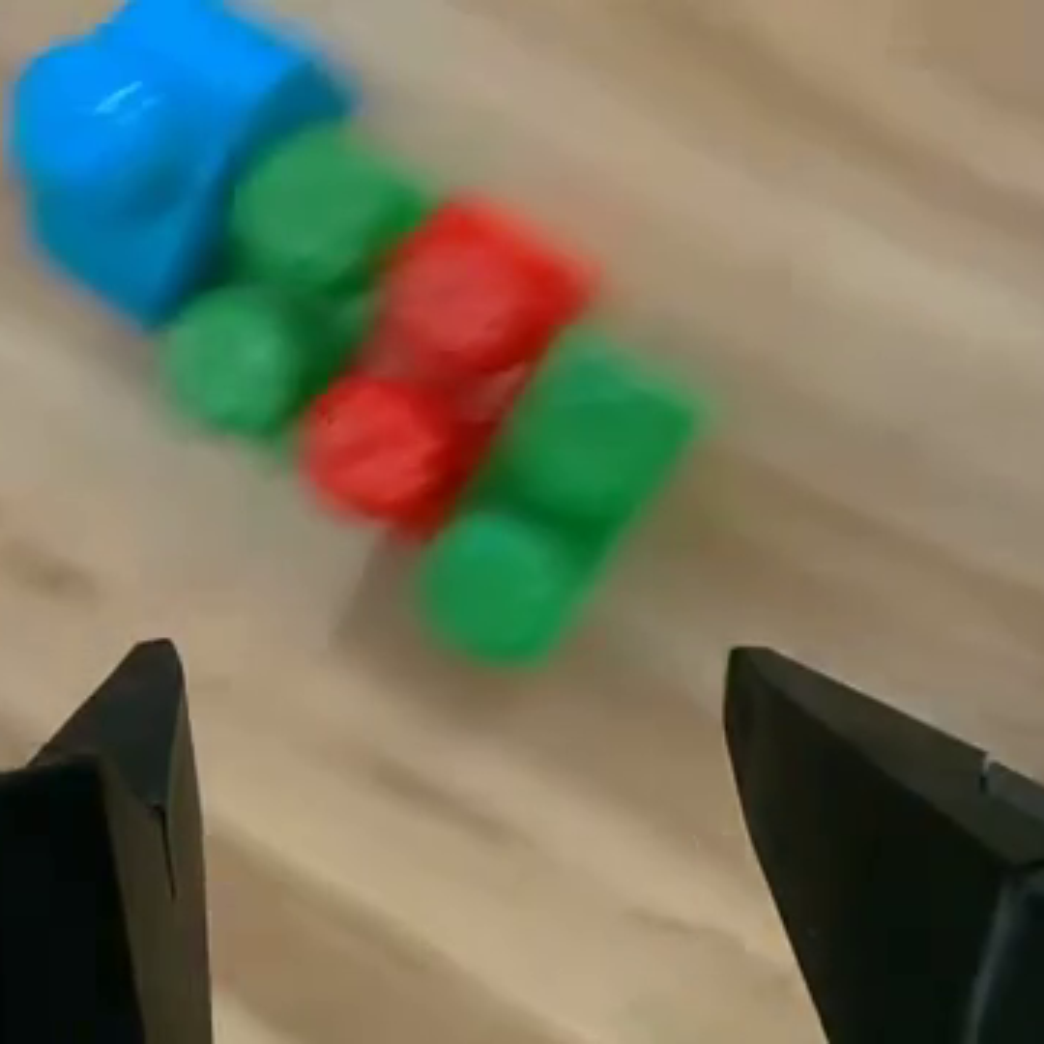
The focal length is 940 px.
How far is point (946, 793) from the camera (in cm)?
6.8
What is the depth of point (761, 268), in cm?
18.4
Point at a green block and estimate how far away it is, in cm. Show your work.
Position in the image: (329, 204)
Edges: (265, 280), (373, 151)
Size in pixels = sqrt((373 - 265)**2 + (280 - 151)**2) = 168 px
Physical size ~ 3.2 cm
Distance = focal length * physical size / size in pixels = 940 * 3.2 / 168 = 17.9 cm
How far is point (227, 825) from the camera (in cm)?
22.6
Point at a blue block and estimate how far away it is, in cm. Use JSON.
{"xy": [160, 100], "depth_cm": 16.0}
